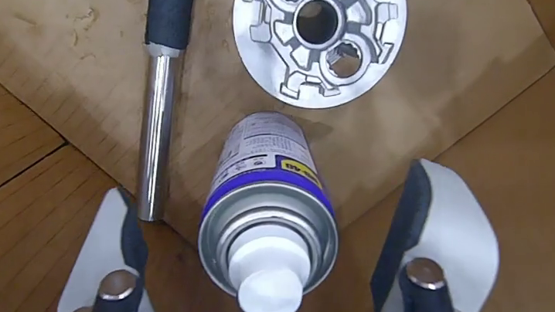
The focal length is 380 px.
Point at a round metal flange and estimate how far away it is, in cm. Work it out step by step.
Pixel: (322, 16)
Endpoints: (233, 15), (406, 15)
Size in the image = 406 - 233 = 173 px
Real size ~ 9.2 cm
Depth = focal length * real size / size in the image = 380 * 9.2 / 173 = 20.2 cm
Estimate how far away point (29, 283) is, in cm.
15.4
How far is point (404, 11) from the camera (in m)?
0.197
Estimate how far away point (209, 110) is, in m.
0.215
